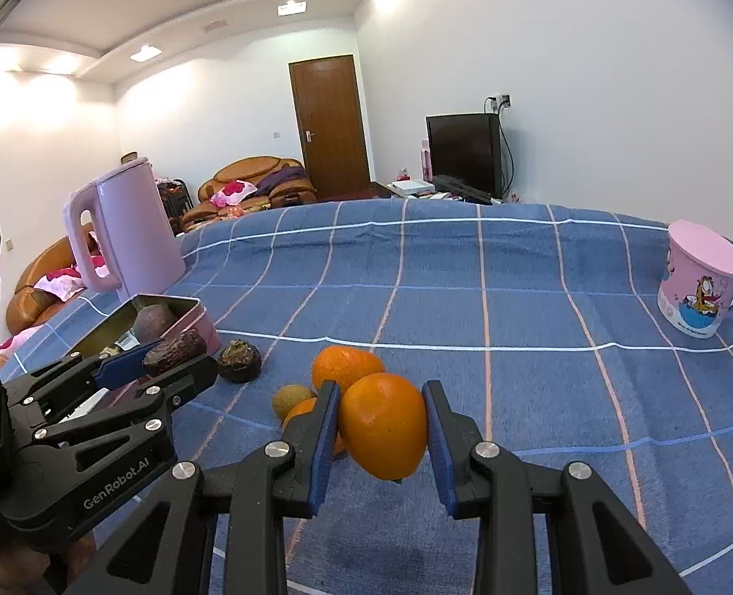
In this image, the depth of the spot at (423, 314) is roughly 27.6 cm.
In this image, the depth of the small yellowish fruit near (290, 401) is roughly 18.2 cm.
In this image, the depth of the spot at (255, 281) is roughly 38.6 cm.
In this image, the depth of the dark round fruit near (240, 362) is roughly 22.6 cm.
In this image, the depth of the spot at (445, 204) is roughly 35.7 cm.
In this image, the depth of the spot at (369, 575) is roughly 10.2 cm.
